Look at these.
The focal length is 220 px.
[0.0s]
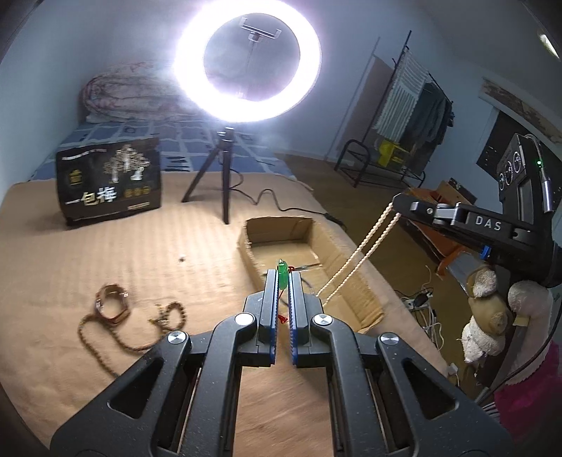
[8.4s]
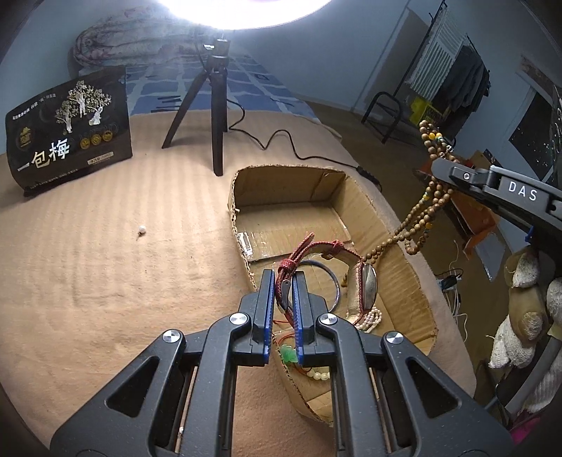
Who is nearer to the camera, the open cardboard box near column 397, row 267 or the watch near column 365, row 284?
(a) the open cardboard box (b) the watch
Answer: b
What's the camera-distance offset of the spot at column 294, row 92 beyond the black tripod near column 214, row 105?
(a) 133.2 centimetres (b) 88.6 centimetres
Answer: a
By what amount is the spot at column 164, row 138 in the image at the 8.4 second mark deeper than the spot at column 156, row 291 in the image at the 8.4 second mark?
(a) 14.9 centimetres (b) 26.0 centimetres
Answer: a
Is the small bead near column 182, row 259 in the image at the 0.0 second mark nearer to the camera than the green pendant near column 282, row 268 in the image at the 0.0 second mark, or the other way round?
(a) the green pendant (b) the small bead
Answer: a
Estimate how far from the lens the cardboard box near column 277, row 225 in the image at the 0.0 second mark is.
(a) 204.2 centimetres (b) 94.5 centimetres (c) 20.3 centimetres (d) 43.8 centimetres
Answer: d
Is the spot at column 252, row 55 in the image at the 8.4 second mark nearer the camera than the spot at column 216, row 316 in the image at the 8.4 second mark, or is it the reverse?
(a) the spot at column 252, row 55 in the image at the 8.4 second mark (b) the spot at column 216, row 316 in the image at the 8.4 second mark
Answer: b
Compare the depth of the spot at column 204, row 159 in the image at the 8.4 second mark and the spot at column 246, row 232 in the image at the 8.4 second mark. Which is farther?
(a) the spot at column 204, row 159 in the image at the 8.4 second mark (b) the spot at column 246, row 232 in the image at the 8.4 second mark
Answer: a
